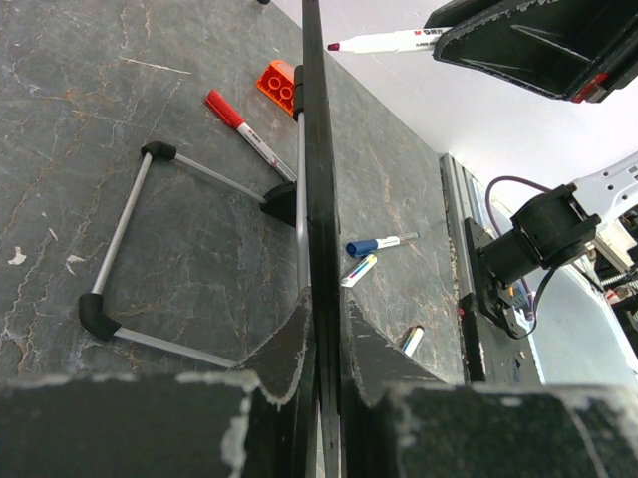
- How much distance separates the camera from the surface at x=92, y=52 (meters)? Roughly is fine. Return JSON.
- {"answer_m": 0.34}
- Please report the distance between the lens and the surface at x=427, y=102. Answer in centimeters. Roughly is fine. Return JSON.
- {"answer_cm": 76}
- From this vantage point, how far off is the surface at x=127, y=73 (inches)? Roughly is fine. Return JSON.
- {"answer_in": 14}
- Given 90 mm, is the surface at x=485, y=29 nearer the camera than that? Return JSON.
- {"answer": false}
